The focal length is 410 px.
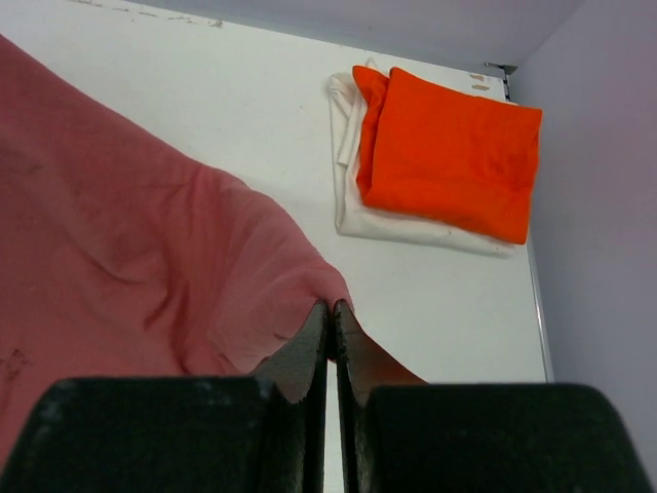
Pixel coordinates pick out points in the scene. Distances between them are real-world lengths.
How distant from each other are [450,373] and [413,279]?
0.122 meters

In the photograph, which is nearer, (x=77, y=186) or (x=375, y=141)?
(x=77, y=186)

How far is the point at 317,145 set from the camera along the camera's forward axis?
0.527 m

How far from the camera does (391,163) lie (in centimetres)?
48.1

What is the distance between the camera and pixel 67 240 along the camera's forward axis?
0.405 metres

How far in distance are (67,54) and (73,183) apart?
0.648 ft

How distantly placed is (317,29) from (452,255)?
37.7 centimetres

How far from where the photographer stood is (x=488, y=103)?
21.35 inches

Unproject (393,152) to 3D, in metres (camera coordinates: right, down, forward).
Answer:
(0.069, -0.121, 0.488)

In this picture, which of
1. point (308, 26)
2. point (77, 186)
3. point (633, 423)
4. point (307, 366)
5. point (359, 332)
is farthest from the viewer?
point (308, 26)

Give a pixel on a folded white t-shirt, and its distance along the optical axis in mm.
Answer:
(346, 185), 497 mm

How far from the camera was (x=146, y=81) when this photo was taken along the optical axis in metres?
0.487

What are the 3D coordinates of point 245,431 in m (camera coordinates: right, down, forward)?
(-0.007, 0.014, 0.032)

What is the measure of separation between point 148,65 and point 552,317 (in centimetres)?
63.9

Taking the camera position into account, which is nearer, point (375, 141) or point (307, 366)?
point (307, 366)

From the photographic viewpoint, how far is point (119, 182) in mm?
399

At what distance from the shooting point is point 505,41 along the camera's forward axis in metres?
0.627

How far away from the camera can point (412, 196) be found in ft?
1.549
